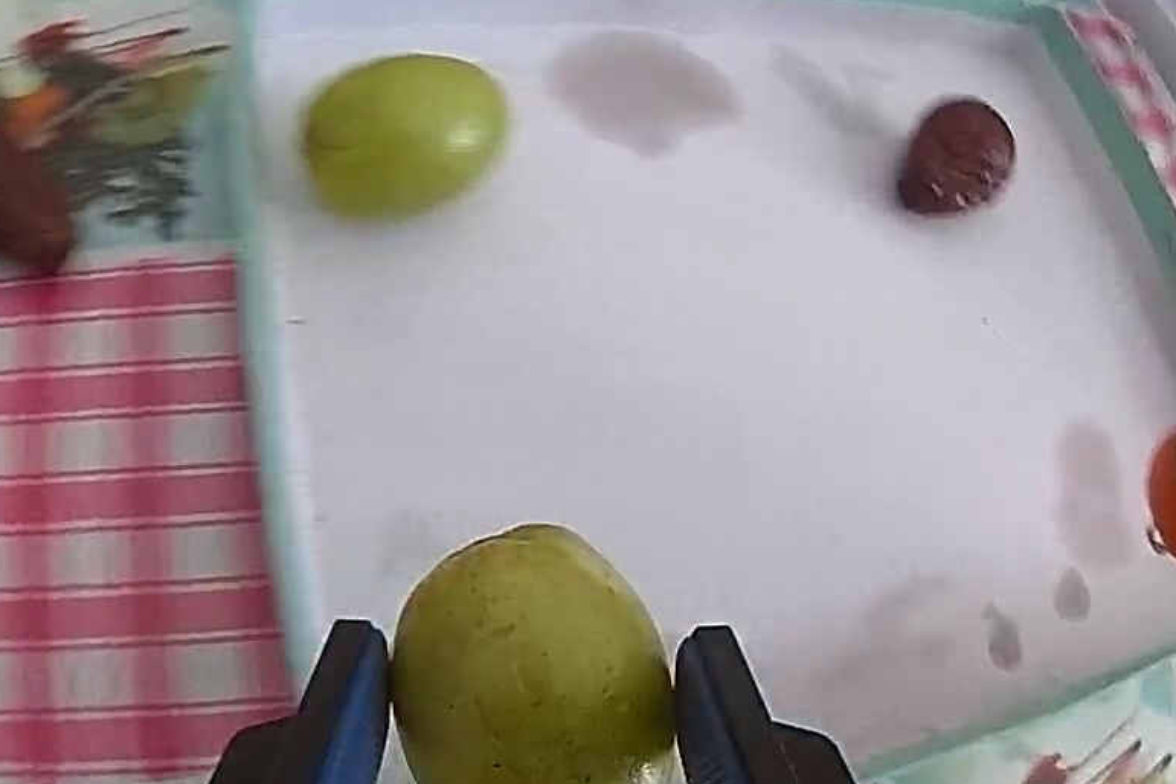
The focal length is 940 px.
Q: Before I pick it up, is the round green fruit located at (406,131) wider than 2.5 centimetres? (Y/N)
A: Y
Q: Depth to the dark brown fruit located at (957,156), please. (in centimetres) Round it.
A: About 25 centimetres.
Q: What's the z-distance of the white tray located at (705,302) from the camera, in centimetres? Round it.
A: About 24 centimetres from the camera.
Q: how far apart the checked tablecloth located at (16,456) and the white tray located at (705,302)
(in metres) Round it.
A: Roughly 0.17 metres.
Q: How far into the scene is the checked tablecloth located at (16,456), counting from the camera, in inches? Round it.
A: Approximately 7 inches.
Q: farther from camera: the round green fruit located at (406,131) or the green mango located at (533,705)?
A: I think the round green fruit.
